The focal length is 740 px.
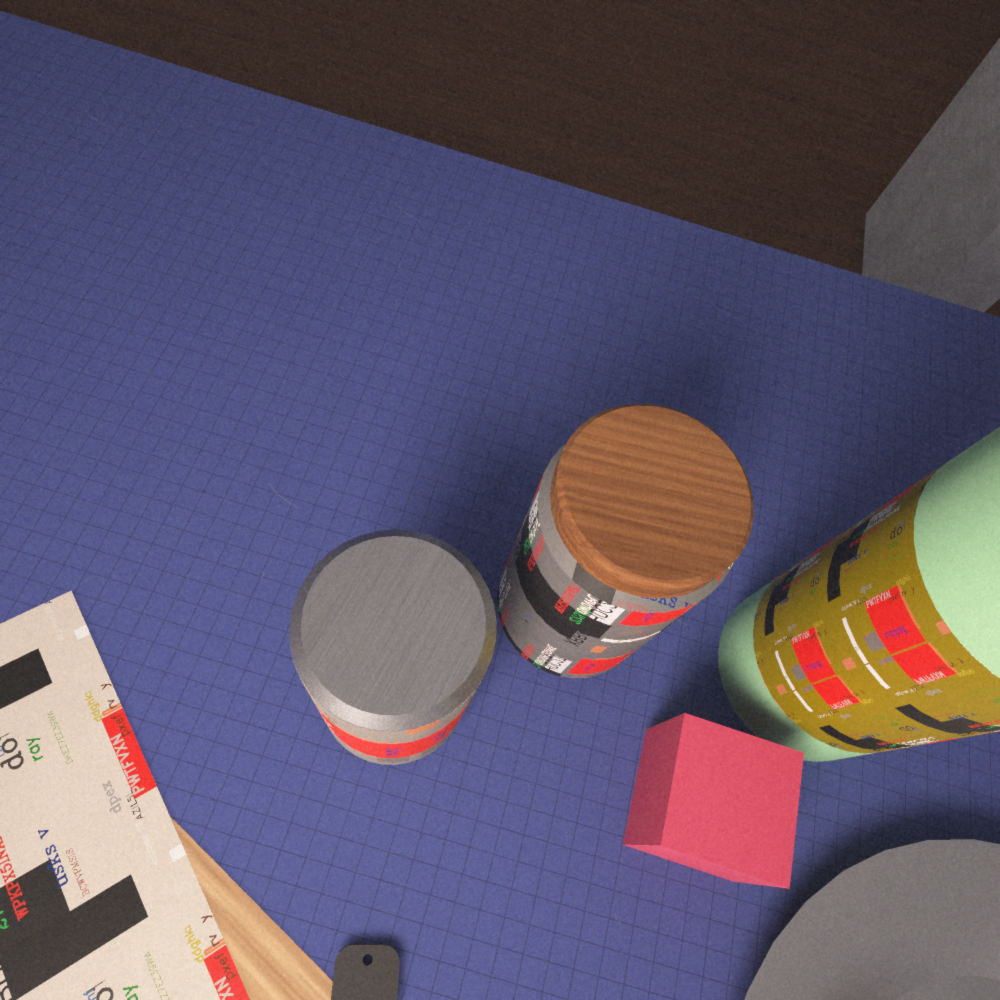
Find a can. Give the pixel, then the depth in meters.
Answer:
(392, 642), 0.230 meters

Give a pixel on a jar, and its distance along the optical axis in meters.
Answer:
(622, 538), 0.237 meters

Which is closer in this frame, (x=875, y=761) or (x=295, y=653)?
(x=295, y=653)

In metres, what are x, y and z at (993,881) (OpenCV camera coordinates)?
(0.220, 0.170, 0.328)

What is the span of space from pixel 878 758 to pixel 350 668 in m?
0.278

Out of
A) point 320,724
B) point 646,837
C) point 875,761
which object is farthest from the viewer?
point 875,761

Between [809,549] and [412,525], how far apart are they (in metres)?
0.216

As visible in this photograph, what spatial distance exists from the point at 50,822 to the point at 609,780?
0.781 feet

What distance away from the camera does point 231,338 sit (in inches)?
16.17

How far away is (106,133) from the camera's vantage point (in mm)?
461

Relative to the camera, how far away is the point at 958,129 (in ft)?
3.993

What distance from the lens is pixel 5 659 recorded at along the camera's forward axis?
32.6 centimetres

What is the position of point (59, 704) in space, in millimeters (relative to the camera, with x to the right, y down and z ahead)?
(-192, 89, 321)

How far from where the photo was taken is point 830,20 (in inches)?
70.06

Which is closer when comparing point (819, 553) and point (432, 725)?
point (432, 725)

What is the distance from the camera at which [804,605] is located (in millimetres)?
293

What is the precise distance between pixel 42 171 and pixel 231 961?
1.448ft

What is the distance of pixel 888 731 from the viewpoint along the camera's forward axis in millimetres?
280

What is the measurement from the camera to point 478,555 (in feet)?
1.236
